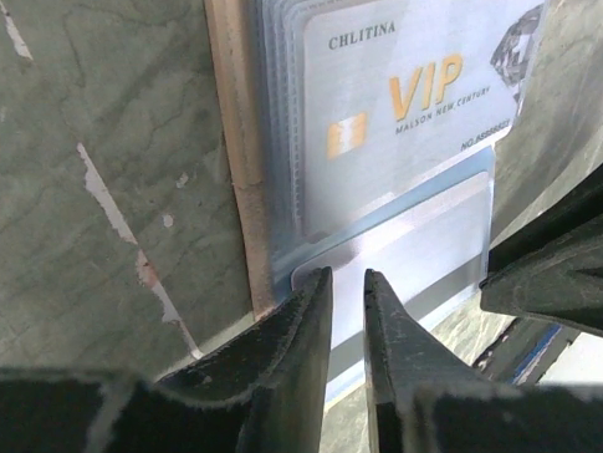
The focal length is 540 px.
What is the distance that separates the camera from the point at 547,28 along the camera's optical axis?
0.593 feet

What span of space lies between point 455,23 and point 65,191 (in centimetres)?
8.9

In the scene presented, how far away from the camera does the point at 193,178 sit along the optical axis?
11.7 centimetres

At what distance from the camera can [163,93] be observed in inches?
4.07

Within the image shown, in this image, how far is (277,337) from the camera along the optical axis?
3.76 inches

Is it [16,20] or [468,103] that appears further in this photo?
[468,103]

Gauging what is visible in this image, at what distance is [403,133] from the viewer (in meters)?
0.129

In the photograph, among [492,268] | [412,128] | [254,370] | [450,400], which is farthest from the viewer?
[492,268]

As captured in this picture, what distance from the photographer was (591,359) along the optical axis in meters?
0.527

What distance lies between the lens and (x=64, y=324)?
0.373ft

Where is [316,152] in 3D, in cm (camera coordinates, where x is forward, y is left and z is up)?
(11.4, -0.3, 1.6)

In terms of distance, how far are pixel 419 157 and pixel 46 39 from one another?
8.9 centimetres

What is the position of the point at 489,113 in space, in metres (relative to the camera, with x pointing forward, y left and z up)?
(0.151, -0.055, 0.033)

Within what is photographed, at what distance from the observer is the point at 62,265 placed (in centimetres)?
10.7

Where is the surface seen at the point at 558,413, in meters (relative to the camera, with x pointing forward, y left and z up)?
(0.031, -0.016, -0.011)

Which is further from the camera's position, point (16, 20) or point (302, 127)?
point (302, 127)

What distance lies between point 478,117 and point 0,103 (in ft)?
0.375

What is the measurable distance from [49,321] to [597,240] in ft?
0.531

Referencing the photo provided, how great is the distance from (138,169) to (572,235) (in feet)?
0.482

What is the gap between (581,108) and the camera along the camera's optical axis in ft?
0.764

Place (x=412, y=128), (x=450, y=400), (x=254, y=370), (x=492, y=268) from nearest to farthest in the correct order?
(x=450, y=400), (x=254, y=370), (x=412, y=128), (x=492, y=268)

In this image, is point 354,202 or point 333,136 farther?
point 354,202

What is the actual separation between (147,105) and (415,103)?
0.061 metres
